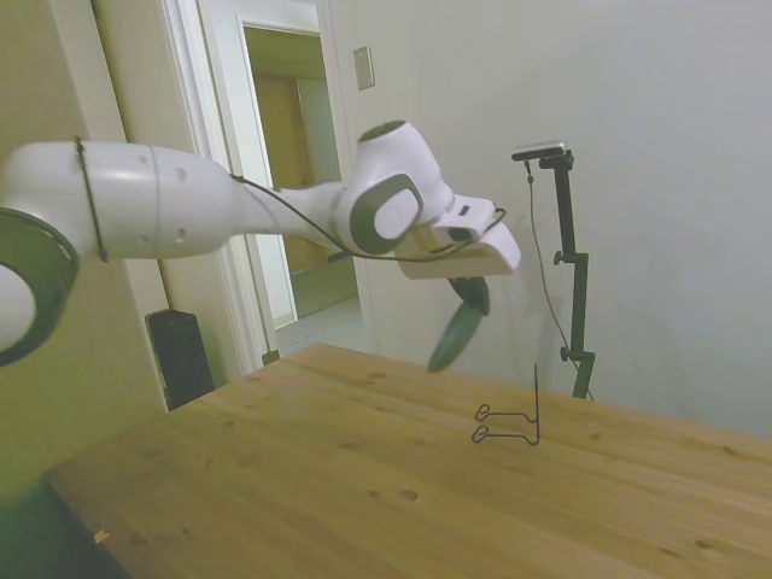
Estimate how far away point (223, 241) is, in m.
0.49
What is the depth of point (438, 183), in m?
0.63
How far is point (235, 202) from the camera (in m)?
0.48
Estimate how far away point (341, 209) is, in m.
0.58
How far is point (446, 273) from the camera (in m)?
0.73
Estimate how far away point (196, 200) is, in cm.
44.0
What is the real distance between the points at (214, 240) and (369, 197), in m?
0.19
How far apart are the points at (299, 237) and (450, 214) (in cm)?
21.0
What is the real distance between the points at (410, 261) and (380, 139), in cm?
22.8
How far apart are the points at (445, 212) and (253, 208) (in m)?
0.25
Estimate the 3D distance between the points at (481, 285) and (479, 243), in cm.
12.1
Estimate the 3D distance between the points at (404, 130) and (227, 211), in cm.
24.9
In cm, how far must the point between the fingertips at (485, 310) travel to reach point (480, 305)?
2.6
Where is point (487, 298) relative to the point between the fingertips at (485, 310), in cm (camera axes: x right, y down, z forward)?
0.0, -2.0, -1.8
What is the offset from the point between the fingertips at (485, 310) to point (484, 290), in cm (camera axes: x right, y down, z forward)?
-0.9, -3.4, -3.3
